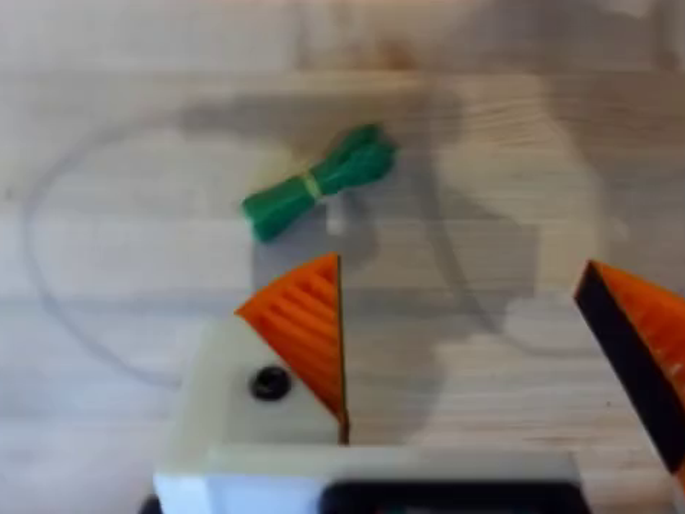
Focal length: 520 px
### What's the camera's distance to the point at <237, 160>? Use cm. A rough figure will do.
32 cm

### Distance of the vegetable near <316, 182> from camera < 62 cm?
yes

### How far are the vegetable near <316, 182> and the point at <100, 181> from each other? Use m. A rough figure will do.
0.13 m

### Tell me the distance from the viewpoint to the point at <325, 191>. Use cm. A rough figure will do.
31 cm

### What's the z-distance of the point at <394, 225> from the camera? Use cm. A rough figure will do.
34 cm

